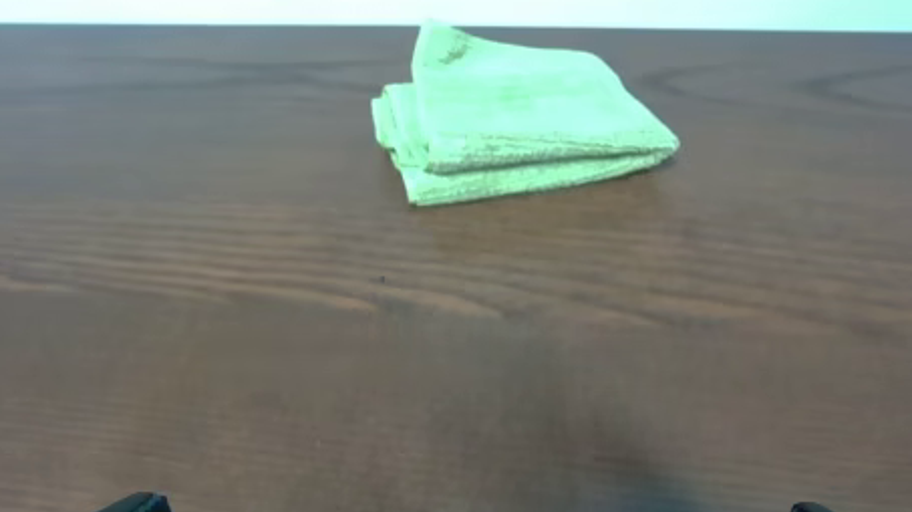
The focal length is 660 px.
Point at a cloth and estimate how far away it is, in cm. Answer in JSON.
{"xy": [512, 119], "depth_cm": 37.7}
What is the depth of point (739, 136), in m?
0.423
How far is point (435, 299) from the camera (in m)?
0.322
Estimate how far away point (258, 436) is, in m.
0.268
